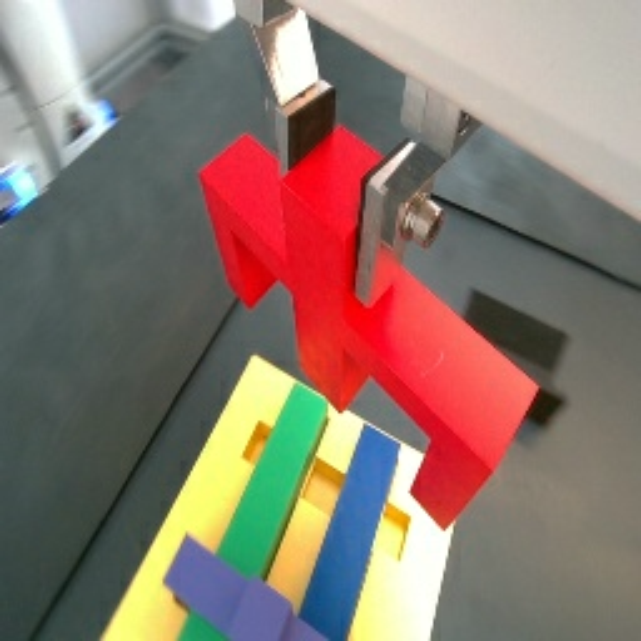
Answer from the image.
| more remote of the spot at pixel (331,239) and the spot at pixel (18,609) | spot at pixel (18,609) |
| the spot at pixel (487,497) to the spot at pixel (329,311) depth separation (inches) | 9.8 |
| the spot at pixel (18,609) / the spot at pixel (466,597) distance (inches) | 15.8 |
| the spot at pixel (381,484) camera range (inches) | 13.1 |
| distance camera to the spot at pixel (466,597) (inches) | 14.4 |
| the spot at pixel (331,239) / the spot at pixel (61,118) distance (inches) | 20.1 |
